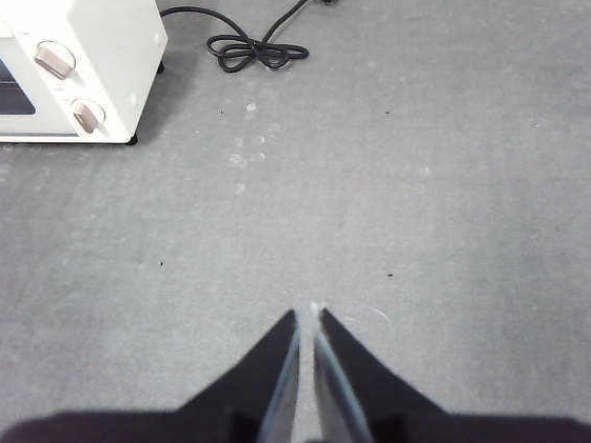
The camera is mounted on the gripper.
Say the depth of pixel column 405, row 438. (in cm) Leave out the unit.
=> 5.4
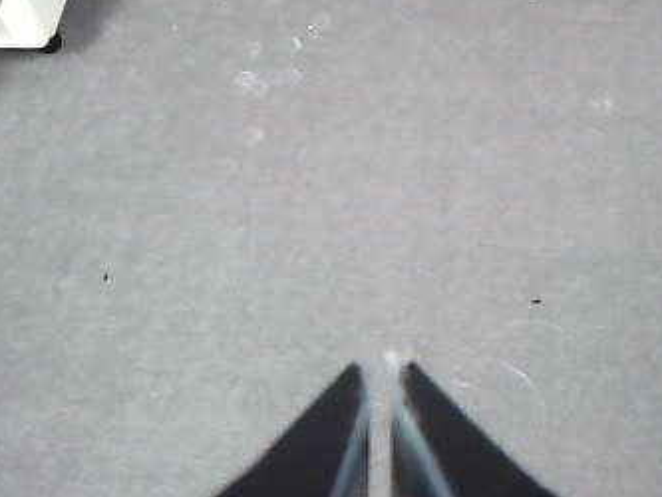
Say the depth of pixel column 412, row 356. (in cm) Leave out the unit.
=> 48.1
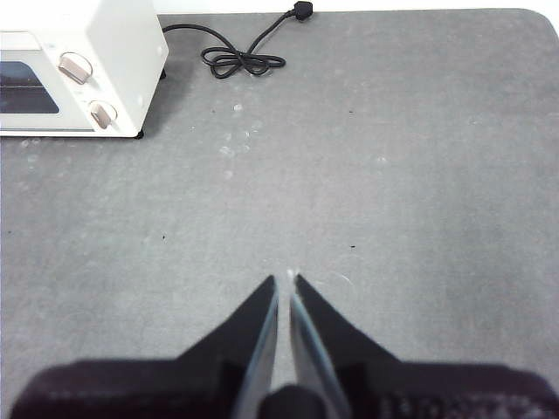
Say the depth of pixel column 219, row 349. (in cm) Leave out the unit.
=> 8.2
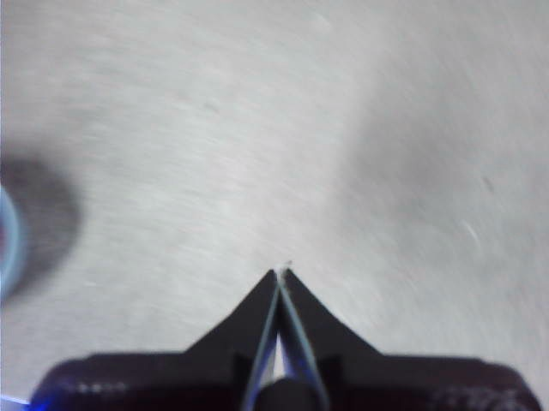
Say the depth of pixel column 512, row 366. (in cm) Leave out the unit.
=> 30.5
